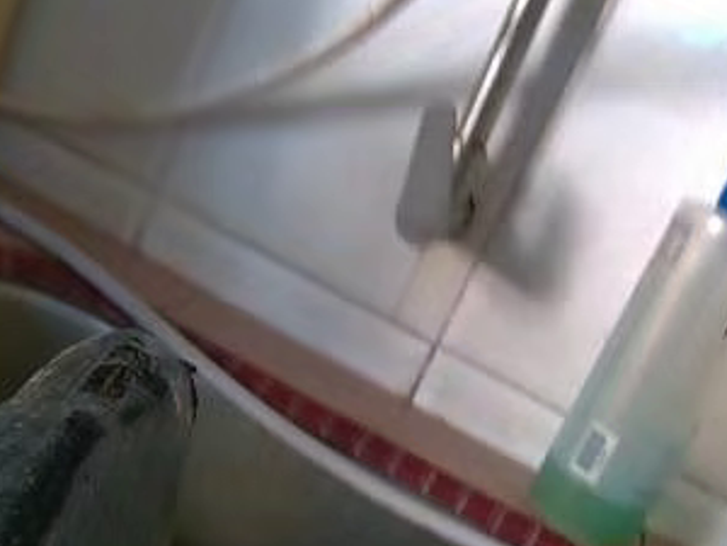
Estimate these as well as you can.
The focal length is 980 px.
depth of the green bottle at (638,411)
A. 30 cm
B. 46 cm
B.
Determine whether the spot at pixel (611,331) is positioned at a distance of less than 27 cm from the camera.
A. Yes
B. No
B.
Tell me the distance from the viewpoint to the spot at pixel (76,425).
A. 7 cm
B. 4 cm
A.
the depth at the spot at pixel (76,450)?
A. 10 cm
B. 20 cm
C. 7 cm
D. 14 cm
C.
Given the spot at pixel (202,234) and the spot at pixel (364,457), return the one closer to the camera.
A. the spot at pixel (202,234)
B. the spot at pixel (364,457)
B.
